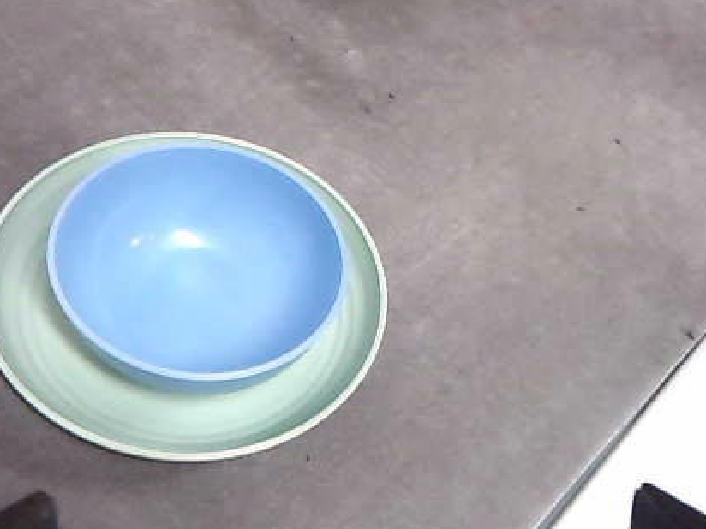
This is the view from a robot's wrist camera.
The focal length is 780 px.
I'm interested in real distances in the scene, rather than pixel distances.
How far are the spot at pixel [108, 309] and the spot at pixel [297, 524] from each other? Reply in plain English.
approx 14 centimeters
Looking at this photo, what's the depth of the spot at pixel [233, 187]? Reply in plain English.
Roughly 43 centimeters from the viewpoint.
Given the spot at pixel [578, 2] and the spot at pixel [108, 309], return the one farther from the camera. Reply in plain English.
The spot at pixel [578, 2] is farther.
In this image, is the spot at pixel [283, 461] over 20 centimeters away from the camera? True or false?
true
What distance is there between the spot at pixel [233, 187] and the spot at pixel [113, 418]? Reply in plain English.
roughly 14 centimeters
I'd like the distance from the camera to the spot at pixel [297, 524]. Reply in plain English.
Around 36 centimeters.
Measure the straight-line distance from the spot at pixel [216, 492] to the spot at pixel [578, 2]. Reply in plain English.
The distance is about 52 centimeters.
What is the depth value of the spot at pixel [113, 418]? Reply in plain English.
Around 36 centimeters.
